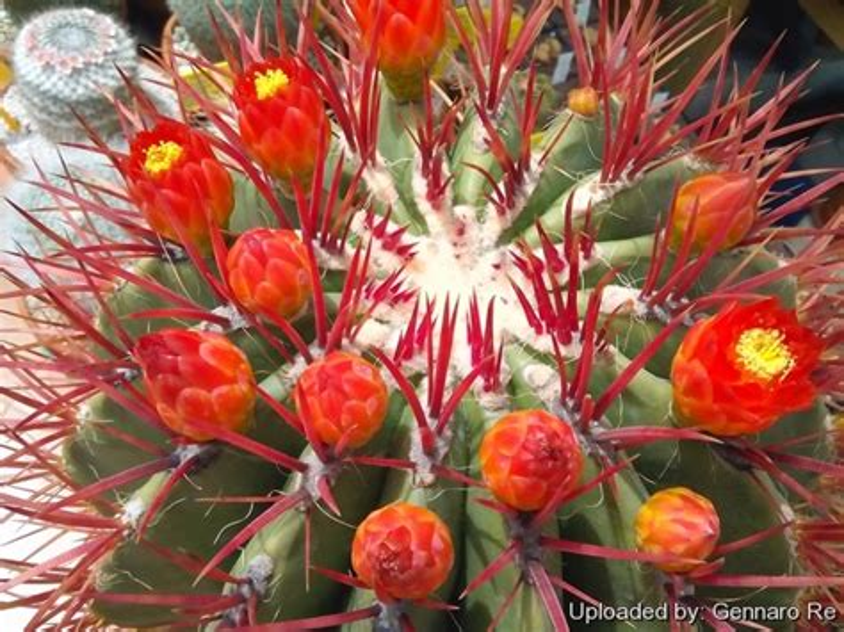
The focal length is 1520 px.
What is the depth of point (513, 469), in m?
0.42
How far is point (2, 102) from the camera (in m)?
1.05
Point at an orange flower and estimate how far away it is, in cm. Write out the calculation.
Position in the image: (745, 369)
Opposite edges: (675, 406), (812, 333)
Size in the image = √((812 - 675)² + (406 - 333)²) = 155 px
Actual size ≈ 4.6 cm
Distance from the camera = focal length · actual size / size in the image = 1520 · 4.6 / 155 = 45.1 cm
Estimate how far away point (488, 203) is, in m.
0.53
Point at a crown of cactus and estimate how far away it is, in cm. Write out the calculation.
Position in the image: (73, 72)
Opposite edges: (57, 139), (86, 9)
Size in the image = √((86 - 57)² + (139 - 9)²) = 133 px
Actual size ≈ 7.9 cm
Distance from the camera = focal length · actual size / size in the image = 1520 · 7.9 / 133 = 90.3 cm
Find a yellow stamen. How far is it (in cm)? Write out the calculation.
Position in the image: (764, 353)
Opposite edges: (739, 337), (791, 369)
Size in the image = √((791 - 739)² + (369 - 337)²) = 61 px
Actual size ≈ 1.8 cm
Distance from the camera = focal length · actual size / size in the image = 1520 · 1.8 / 61 = 44.9 cm
